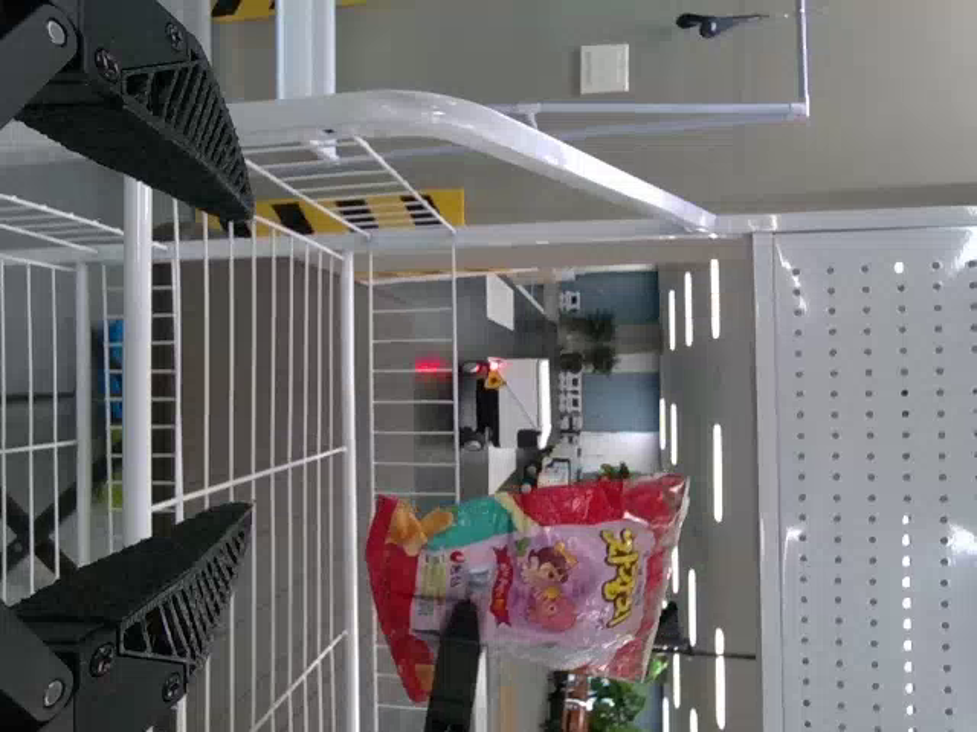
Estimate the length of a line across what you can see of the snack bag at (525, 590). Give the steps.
Physical size ~ 20.9 cm
Edges: (374, 602), (667, 579)
Apparent size = sqrt((667 - 374)**2 + (602 - 579)**2) = 294 px
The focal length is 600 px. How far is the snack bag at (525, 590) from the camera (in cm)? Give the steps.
Distance = focal length * physical size / apparent size = 600 * 20.9 / 294 = 42.7 cm
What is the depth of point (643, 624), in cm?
43.4
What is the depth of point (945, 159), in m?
1.345
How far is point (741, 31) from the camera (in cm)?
143.5
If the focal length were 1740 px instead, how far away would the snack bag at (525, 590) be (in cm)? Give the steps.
Distance = focal length * physical size / apparent size = 1740 * 20.9 / 294 = 123.7 cm
